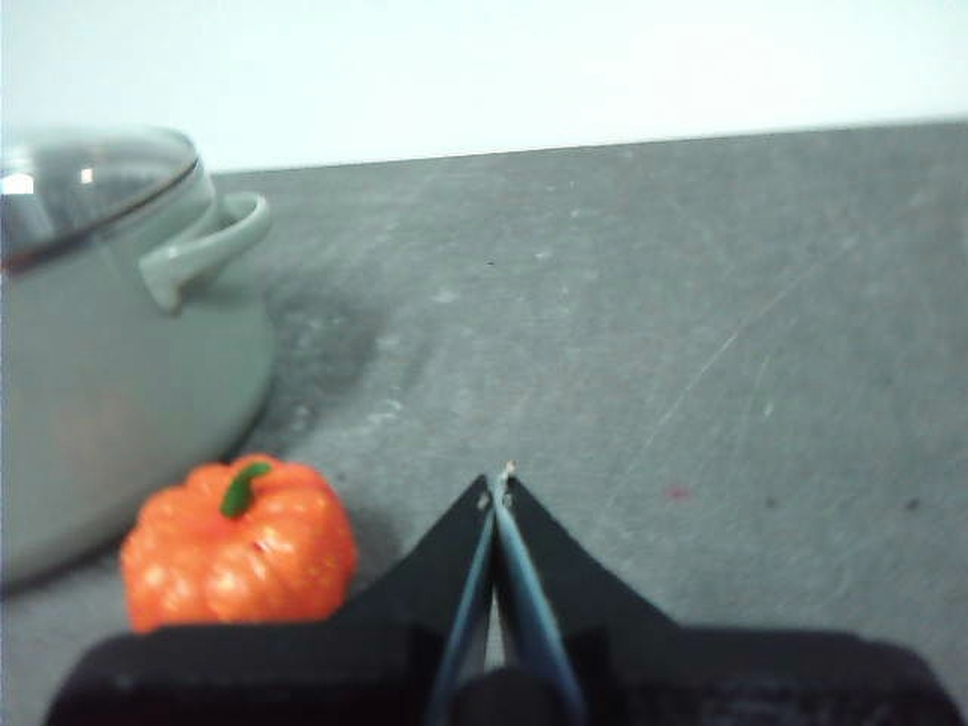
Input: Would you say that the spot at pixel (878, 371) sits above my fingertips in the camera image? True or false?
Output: True.
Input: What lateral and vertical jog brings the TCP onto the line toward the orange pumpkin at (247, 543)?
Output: 8.5 centimetres left; 7.0 centimetres down.
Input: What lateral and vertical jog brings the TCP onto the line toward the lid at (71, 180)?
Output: 24.4 centimetres left; 2.6 centimetres up.
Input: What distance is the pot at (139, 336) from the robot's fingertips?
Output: 21.1 centimetres.
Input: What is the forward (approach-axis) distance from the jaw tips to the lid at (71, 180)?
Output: 29.1 centimetres.
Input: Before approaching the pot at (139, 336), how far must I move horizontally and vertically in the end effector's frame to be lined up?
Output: 14.6 centimetres left; 2.0 centimetres down.
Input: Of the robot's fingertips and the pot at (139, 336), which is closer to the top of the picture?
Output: The pot at (139, 336).
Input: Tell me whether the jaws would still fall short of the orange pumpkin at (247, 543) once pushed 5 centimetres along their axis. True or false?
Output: True.
